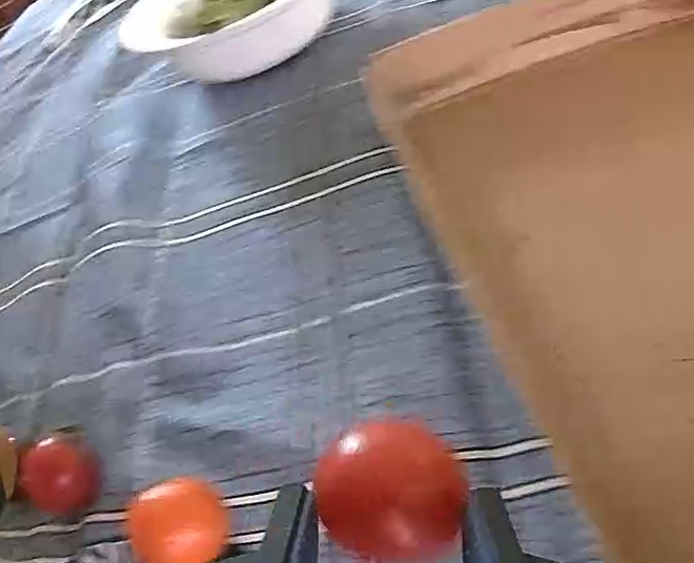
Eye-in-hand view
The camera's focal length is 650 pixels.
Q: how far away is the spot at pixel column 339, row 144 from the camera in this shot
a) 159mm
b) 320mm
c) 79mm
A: b) 320mm
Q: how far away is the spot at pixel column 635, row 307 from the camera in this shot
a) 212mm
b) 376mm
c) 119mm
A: a) 212mm
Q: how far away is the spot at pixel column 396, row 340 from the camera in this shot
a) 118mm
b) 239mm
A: b) 239mm
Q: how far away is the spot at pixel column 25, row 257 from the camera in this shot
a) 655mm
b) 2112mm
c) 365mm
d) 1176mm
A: c) 365mm
